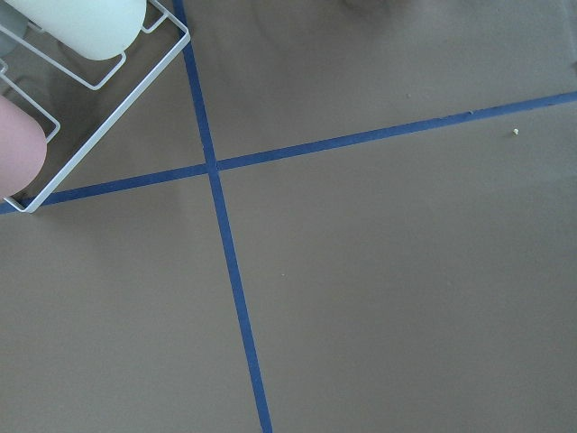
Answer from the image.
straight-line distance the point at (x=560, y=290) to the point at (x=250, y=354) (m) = 0.319
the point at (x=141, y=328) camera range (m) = 0.390
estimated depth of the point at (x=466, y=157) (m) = 0.425
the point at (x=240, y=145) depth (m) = 0.406
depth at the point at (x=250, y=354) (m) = 0.398
